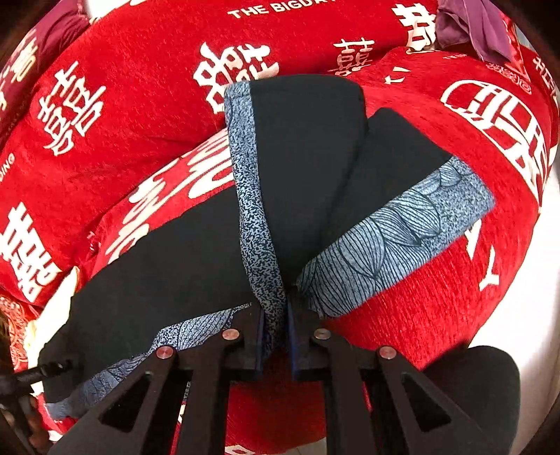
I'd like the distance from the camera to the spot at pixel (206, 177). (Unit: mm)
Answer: 289
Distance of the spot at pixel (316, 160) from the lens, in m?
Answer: 0.13
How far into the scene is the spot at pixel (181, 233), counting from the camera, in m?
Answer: 0.20
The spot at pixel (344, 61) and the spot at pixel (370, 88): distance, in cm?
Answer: 19
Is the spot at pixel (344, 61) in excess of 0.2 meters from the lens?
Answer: yes
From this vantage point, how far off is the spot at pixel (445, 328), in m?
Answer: 0.08
